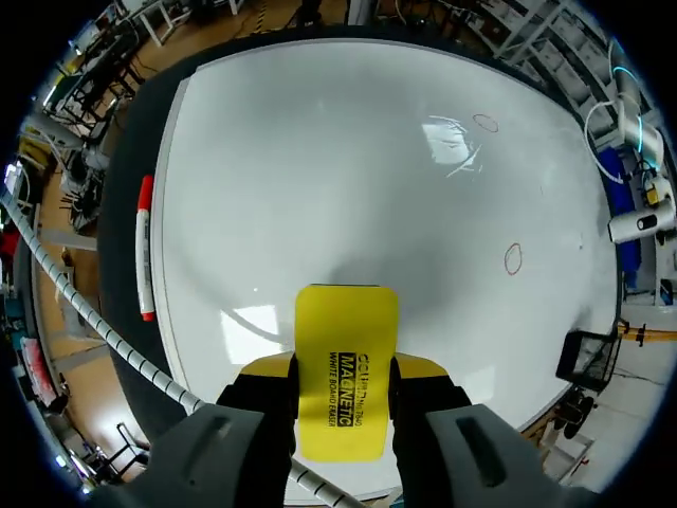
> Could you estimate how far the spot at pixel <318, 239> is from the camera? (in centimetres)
16.8 centimetres
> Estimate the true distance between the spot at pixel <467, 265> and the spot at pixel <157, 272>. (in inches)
11.1 inches
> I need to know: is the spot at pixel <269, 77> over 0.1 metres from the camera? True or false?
true
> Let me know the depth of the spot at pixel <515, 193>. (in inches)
7.5 inches
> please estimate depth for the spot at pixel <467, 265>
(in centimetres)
17.8 centimetres
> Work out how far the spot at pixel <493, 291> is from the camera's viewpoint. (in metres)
0.179 metres
